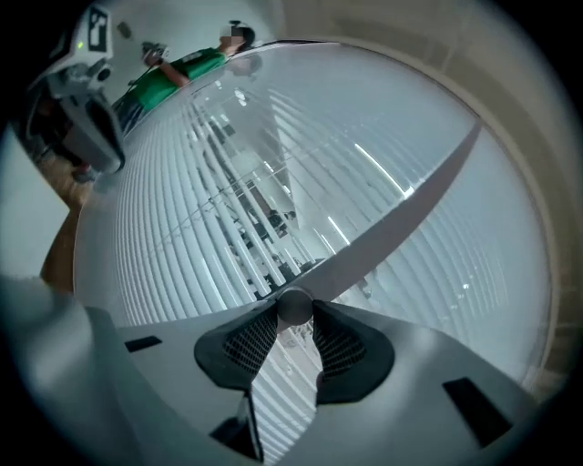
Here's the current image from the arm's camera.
Who's closer to the camera, the spot at pixel (257, 357) or the round knob at (293, 305)?
the spot at pixel (257, 357)
Relative to the camera, is the spot at pixel (257, 322) farther off than the spot at pixel (283, 299)?
nope
What is the depth value of the spot at pixel (294, 314) in cm? A rough figure will do.
11 centimeters
How far back from the lens is the spot at pixel (315, 315) in cm? A rough figure will do.
10 centimeters
depth of the spot at pixel (298, 290)
In cm, please. A rough figure will do.
11 centimeters
